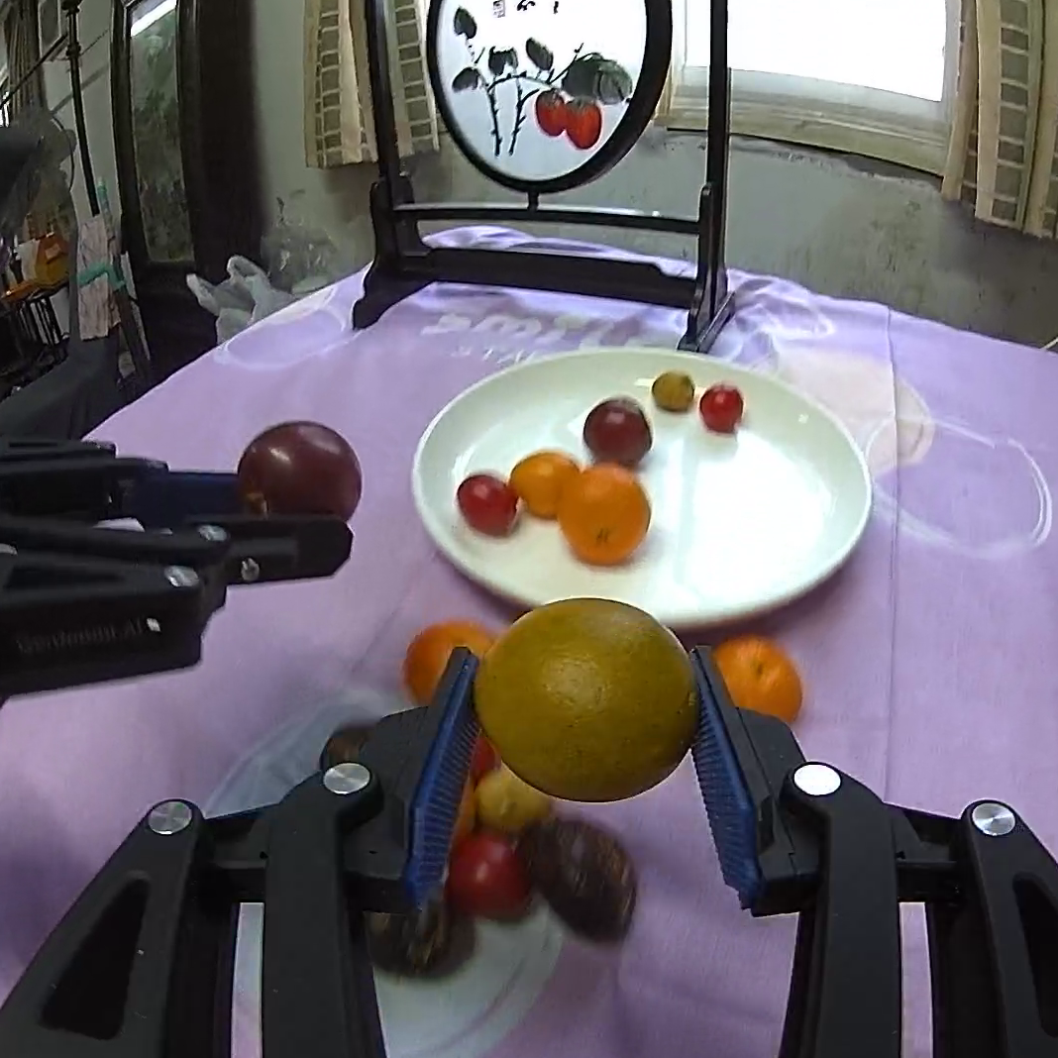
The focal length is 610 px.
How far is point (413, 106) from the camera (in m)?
1.010
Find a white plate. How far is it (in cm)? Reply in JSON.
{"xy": [759, 511], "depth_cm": 33.5}
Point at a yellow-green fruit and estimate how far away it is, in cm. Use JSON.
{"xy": [582, 690], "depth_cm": 9.4}
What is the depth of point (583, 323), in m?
0.537
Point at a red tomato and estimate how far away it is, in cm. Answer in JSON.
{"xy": [489, 502], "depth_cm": 30.6}
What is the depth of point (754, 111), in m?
0.885
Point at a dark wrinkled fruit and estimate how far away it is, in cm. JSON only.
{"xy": [578, 865], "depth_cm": 16.5}
